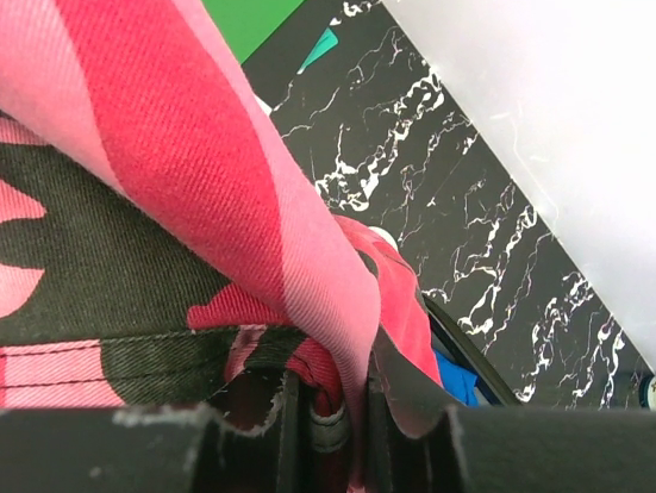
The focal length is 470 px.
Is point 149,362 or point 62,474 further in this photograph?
point 149,362

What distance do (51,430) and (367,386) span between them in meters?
0.063

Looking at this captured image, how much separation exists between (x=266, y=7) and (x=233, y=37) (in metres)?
0.048

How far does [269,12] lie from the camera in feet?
1.375

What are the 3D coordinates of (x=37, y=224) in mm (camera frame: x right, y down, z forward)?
(-56, -4, 91)

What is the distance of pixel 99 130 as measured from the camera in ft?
0.226

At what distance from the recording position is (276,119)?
444 millimetres

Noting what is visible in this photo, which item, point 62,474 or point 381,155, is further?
point 381,155

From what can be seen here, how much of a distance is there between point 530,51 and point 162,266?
49.3 cm

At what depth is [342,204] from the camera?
46.6cm

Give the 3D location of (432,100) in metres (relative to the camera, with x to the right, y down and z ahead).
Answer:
(0.124, -0.172, 0.552)

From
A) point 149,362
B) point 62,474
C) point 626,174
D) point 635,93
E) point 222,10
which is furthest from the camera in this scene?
point 626,174

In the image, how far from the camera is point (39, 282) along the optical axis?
0.294 feet

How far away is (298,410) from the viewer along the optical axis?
8.0 cm

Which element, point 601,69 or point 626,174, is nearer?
point 601,69

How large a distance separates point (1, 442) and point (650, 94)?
1.773ft

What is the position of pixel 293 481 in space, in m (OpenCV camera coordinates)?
(-0.005, 0.037, 0.071)

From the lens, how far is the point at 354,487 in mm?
104

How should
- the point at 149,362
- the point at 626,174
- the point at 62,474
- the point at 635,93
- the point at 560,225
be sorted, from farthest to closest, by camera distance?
the point at 560,225, the point at 626,174, the point at 635,93, the point at 149,362, the point at 62,474

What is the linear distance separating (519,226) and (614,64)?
0.722 feet

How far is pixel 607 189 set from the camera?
53.4cm

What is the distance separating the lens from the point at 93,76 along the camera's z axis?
0.216ft

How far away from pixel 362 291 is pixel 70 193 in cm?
6.1
